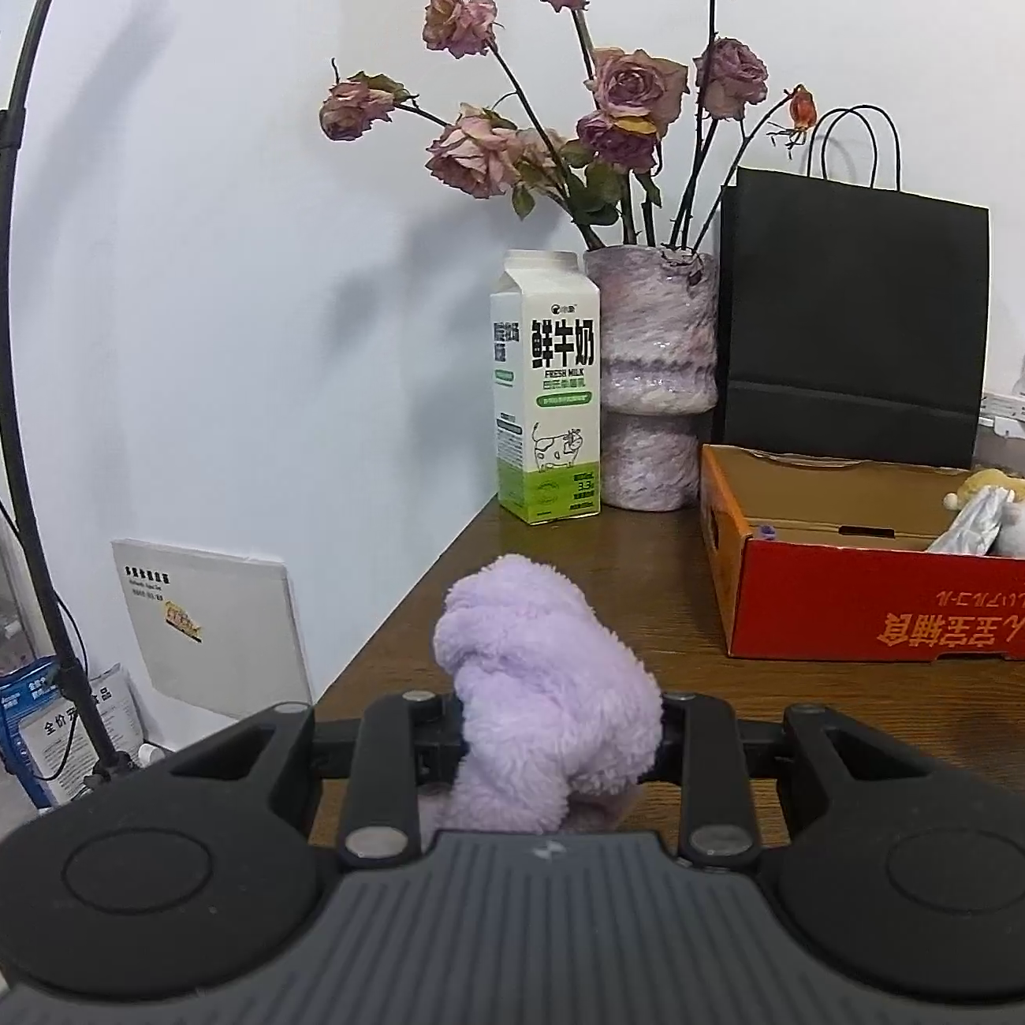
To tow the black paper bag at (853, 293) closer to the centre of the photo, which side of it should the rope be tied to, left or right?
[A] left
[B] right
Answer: [A]
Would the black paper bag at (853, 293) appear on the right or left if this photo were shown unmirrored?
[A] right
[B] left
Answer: [A]
